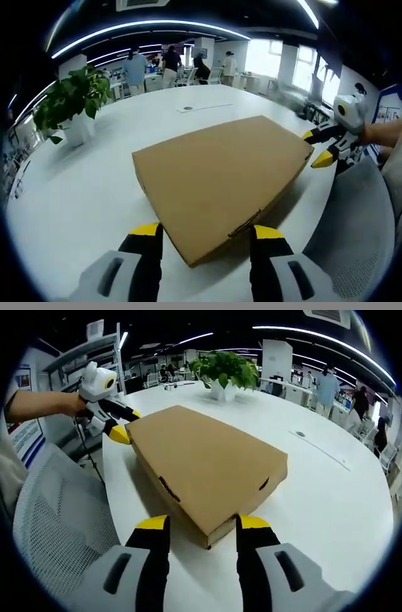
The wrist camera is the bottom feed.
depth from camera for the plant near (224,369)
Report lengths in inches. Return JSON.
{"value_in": 20.8}

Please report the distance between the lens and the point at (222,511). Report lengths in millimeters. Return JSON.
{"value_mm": 104}

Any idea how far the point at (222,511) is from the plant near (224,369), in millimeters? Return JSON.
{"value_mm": 641}

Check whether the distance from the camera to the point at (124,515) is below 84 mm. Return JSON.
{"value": false}

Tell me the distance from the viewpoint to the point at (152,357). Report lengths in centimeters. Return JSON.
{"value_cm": 473.6}

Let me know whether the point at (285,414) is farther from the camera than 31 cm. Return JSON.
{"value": true}

